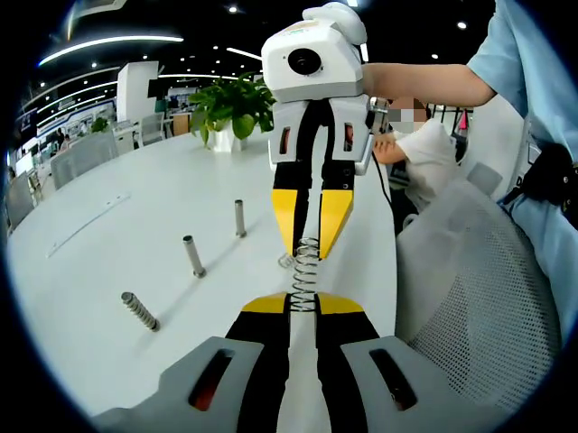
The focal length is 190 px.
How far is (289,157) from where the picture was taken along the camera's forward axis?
5.65 inches

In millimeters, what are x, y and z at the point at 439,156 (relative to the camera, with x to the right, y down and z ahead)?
(645, -246, 664)

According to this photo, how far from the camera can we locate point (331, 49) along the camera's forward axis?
0.091 m

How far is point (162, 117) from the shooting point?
227.6 cm

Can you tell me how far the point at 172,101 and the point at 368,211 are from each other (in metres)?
6.300

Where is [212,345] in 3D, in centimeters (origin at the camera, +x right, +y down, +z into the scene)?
(-3.1, 5.0, 5.2)

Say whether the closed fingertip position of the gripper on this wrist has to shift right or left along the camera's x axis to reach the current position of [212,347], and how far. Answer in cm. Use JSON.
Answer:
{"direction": "left", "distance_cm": 3.4}

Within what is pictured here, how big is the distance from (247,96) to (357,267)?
565 mm

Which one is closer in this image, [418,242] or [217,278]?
[217,278]

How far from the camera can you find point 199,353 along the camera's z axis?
0.153 feet

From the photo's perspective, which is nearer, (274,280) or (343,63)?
(343,63)

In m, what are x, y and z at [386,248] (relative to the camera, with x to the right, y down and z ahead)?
(0.146, 0.062, 0.284)

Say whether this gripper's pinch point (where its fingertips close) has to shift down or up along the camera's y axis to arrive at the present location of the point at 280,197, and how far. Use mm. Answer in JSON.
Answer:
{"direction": "up", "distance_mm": 69}

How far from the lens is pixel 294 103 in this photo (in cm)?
14.8

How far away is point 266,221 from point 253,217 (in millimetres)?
26

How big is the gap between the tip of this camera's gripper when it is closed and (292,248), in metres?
0.038

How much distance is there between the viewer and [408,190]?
2.972ft

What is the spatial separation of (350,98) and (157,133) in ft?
11.157

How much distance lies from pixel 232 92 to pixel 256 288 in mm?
585

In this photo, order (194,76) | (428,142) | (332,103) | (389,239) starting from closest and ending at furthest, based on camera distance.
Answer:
(332,103) < (389,239) < (428,142) < (194,76)

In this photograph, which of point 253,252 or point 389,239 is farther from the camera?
point 389,239

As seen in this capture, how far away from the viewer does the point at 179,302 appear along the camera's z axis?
0.167 meters

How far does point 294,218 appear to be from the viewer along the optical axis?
0.441 ft

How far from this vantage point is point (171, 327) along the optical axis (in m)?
0.140

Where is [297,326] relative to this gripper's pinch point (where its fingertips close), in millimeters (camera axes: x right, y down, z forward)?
(-3, 59, 54)

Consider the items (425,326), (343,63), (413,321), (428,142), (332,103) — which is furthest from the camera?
(428,142)

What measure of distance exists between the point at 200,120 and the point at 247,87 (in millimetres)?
226
